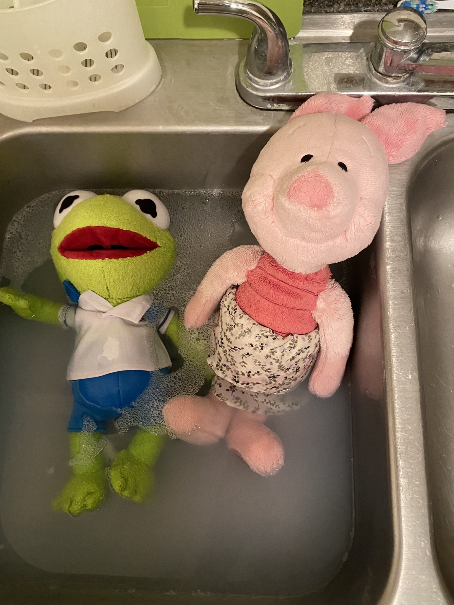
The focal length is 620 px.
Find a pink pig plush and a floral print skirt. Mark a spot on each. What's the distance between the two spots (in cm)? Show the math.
Pink pig plush: at (294, 271), depth ≈ 53.6 cm
Floral print skirt: at (257, 360), depth ≈ 58.4 cm
Offset in the image plane ≈ 8.7 cm
Depth offset = 58.4 − 53.6 = 4.8 cm
Total distance = √(offset in the image plane² + depth offset²) = √(8.7² + 4.8²) = 9.9 cm
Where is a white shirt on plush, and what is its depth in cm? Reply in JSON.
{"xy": [113, 337], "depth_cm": 63.3}
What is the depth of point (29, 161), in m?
0.660
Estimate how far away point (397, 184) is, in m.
0.585
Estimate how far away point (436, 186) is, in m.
0.637
